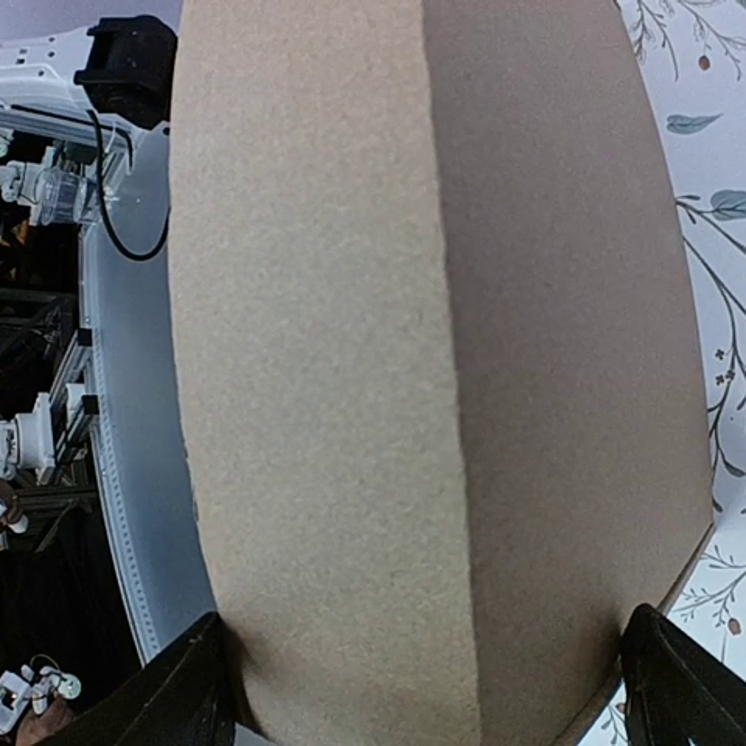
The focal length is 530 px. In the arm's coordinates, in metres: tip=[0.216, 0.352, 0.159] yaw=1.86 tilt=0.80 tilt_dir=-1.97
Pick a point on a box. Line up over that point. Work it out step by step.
Box: at (434, 342)
Going straight down, the gripper lands at: (428, 643)
Error right in the picture: about 0.022 m
Error up in the picture: about 0.054 m
Picture right, in the arm's axes = (cos(yaw), sin(yaw)) = (cos(1.86), sin(1.86)) = (-0.285, 0.958)
Picture up, in the arm's axes = (-sin(yaw), cos(yaw)) = (-0.958, -0.285)
Move = error right * picture right + error up * picture up = 0.022 * (-0.285, 0.958) + 0.054 * (-0.958, -0.285) = (-0.058, 0.006) m
New position = tip + move = (0.216, 0.352) + (-0.058, 0.006) = (0.158, 0.358) m
Distance to move = sqrt((-0.058)^2 + 0.006^2) = 0.058 m
Lined up to begin with (within 0.02 m)? 0.058 >= 0.02, so no
